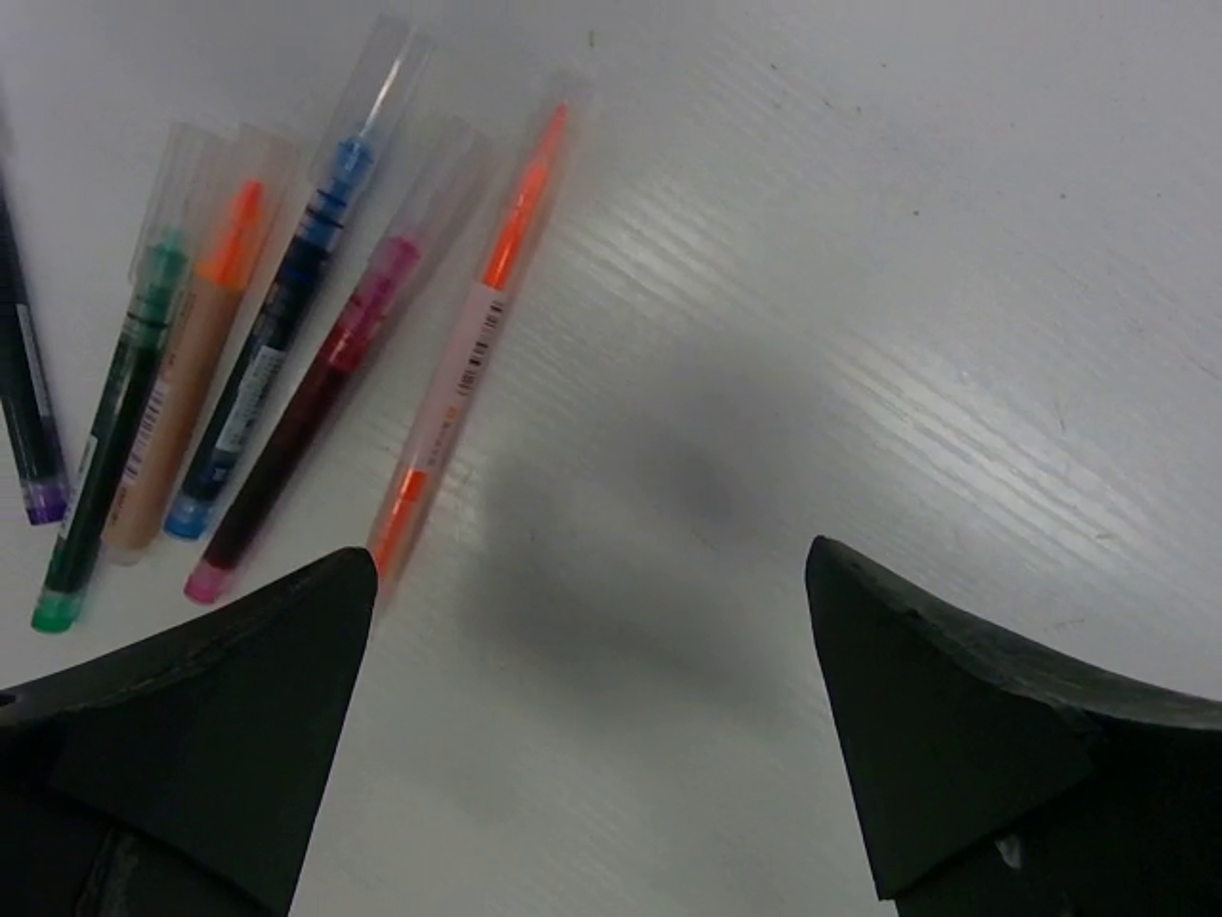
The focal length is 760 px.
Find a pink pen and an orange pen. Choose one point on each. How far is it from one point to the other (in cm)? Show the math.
Pink pen: pixel (440, 199), depth ≈ 18.3 cm
Orange pen: pixel (260, 163), depth ≈ 18.4 cm
Difference across the image ≈ 4.6 cm
Depth difference = 18.4 - 18.3 = 0.1 cm
Total distance = √(difference across the image² + depth difference²) = √(4.6² + 0.1²) = 4.6 cm
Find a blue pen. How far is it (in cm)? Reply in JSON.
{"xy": [384, 81], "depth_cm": 18.0}
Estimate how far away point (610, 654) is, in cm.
19.5
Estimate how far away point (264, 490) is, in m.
0.192
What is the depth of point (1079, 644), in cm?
18.4
